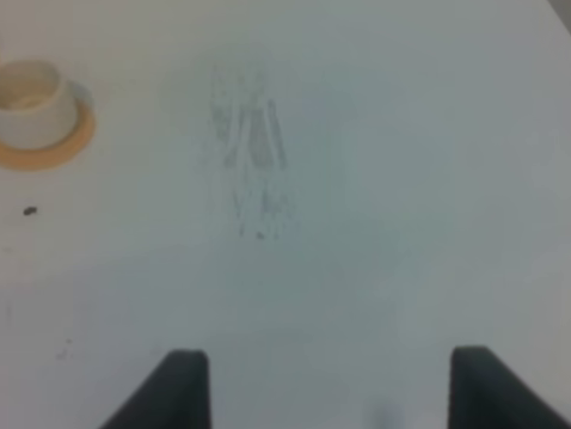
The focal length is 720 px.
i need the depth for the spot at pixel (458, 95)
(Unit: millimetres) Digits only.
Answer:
519
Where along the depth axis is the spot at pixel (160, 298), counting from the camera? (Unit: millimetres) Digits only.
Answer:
416
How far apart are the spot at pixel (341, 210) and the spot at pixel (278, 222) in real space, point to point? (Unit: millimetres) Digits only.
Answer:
40
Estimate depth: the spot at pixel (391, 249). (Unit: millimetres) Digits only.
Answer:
435
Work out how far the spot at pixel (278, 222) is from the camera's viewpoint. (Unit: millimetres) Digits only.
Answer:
450
